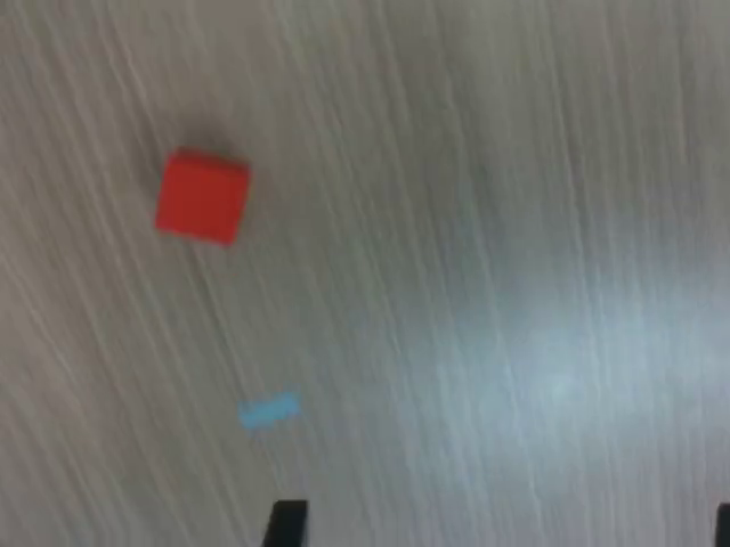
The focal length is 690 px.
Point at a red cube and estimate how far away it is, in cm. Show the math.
Pixel: (203, 193)
Opposite edges: (162, 186), (243, 205)
Apparent size = sqrt((243 - 162)**2 + (205 - 186)**2) = 83 px
Actual size ~ 2.6 cm
Depth = focal length * actual size / apparent size = 690 * 2.6 / 83 = 21.6 cm
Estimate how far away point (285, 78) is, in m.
0.24
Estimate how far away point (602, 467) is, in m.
0.31
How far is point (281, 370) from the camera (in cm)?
27.3
